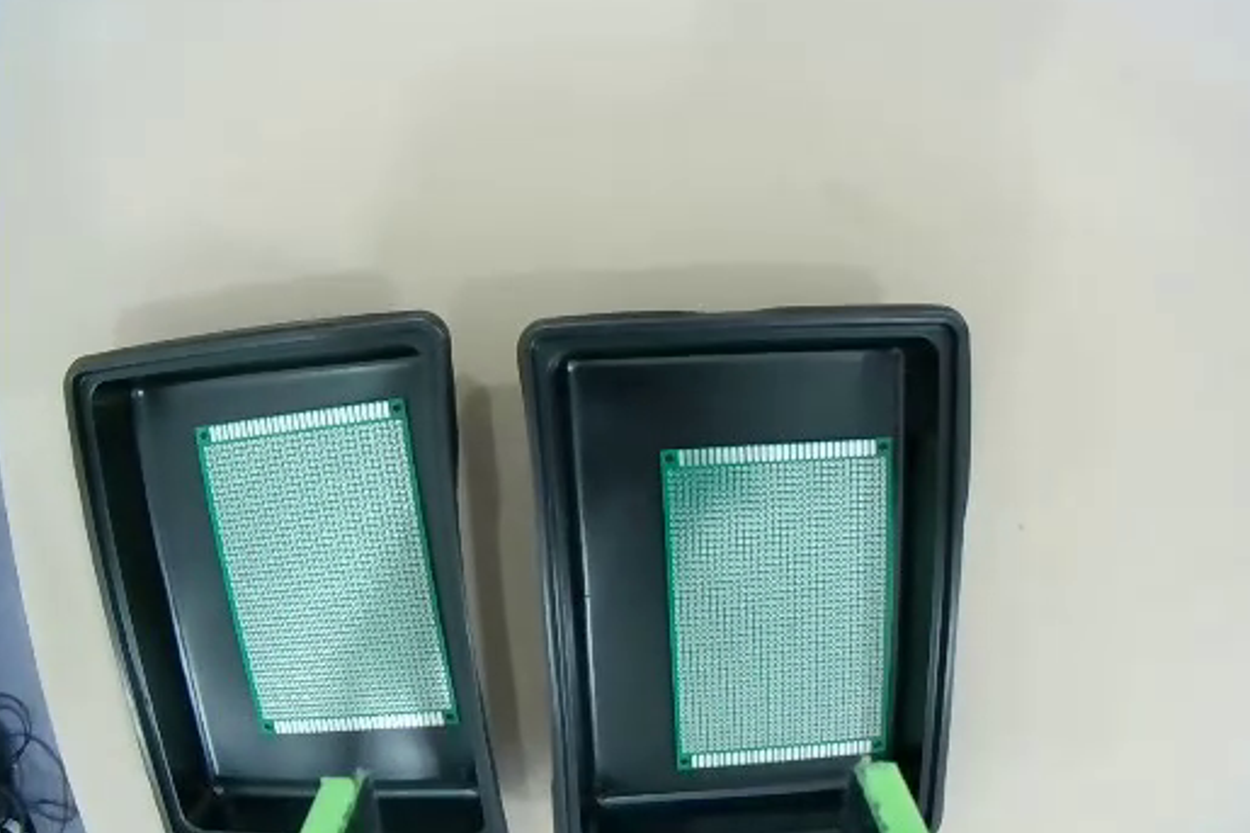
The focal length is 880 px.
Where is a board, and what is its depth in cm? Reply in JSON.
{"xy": [780, 601], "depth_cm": 30.3}
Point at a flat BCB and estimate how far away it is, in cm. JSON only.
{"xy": [326, 569], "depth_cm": 29.9}
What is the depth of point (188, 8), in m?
0.25
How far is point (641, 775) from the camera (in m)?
0.32
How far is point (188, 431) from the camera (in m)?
0.29
